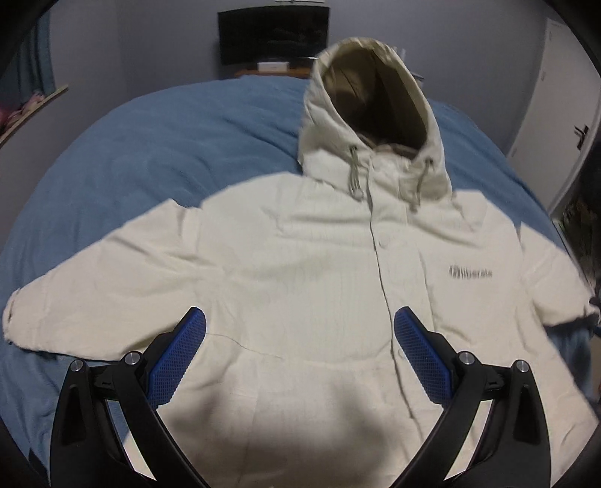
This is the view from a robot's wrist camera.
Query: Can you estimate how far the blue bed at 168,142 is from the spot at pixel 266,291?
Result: Around 421 mm.
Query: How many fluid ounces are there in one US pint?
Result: One US pint is 16 US fluid ounces.
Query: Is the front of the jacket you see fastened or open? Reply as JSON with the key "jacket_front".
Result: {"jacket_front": "fastened"}
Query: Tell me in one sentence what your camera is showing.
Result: A cream hooded jacket is spread out on a blue-covered bed, with my two gripper fingers in front of it and a black screen in the background.
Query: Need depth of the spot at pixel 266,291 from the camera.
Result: Close to 239 mm.
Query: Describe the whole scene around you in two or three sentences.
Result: I'm looking across a bed with blue bedding, where a cream garment with a hood and drawstrings lies with its sleeves spread out. Behind the bed are grey walls and a dark screen, with a white door on the right and a curtain on the left. My gripper's black fingers with blue textured pads reach in from the bottom of the view.
